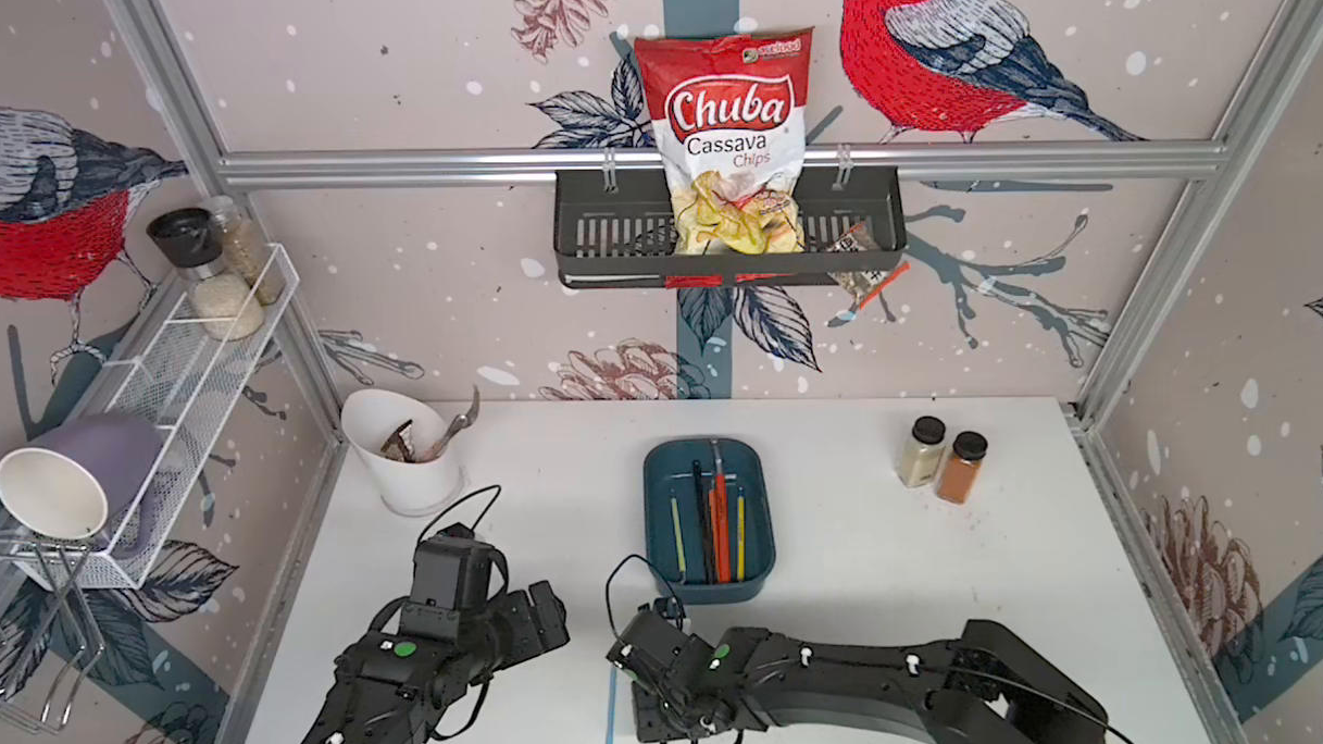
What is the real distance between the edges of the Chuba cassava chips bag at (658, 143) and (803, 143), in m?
0.157
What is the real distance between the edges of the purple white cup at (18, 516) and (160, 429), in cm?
12.6
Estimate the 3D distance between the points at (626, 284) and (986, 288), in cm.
56.0
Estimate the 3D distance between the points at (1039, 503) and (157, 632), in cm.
113.1
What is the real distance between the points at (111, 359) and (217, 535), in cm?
27.3
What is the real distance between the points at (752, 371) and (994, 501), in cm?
40.4
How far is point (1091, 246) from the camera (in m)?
1.090
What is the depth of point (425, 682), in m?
0.570
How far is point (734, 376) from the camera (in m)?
1.251
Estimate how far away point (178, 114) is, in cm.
88.0
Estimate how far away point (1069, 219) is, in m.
1.063
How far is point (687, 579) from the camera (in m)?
1.035
